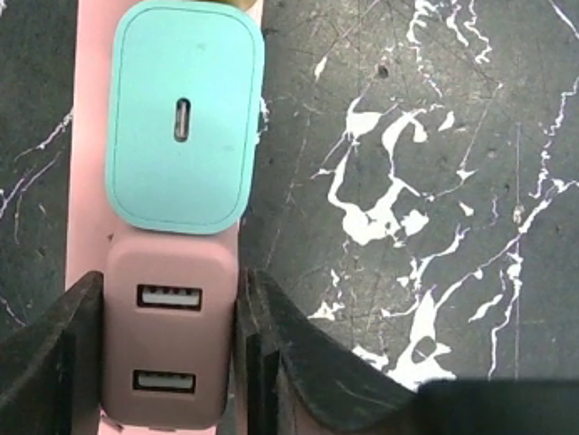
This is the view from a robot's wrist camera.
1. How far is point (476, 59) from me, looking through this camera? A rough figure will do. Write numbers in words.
One hundred eighty-nine millimetres.
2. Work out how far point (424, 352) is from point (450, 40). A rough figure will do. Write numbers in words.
Ninety-four millimetres.
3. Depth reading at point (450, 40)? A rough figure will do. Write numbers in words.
One hundred eighty-eight millimetres.
